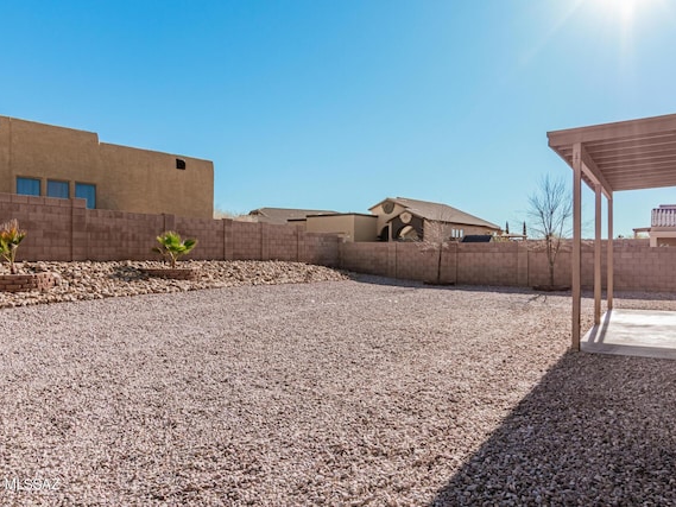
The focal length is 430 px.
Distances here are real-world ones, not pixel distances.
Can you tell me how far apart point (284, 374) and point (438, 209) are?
29895 millimetres

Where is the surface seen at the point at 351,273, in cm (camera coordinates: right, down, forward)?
(56, 87, 1861)

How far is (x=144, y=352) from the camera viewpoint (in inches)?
213

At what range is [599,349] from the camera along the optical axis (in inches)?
216

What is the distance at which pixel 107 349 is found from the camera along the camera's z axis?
217 inches

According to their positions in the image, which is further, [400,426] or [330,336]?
[330,336]

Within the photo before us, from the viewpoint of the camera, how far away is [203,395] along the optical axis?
12.5 feet

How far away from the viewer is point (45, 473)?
98.3 inches

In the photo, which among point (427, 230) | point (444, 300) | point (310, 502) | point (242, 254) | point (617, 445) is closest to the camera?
point (310, 502)

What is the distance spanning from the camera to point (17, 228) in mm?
11018

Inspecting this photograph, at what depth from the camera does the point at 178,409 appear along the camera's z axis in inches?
138

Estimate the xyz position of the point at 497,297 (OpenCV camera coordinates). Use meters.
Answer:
(4.54, 1.25, 12.31)

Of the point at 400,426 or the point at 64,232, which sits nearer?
the point at 400,426

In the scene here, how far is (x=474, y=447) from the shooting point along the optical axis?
279cm

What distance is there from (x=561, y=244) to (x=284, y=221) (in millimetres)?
24773

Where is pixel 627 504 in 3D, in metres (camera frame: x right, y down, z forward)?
(1.42, 1.23, 2.12)

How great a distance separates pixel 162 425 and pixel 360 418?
1.46m

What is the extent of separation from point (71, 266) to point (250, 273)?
17.5 feet

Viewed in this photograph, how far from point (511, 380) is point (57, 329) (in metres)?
6.51

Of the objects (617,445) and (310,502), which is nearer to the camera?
(310,502)

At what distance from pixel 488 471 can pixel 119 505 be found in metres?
1.99

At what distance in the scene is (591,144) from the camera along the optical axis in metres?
5.57

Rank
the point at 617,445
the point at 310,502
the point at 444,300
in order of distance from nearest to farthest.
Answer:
1. the point at 310,502
2. the point at 617,445
3. the point at 444,300
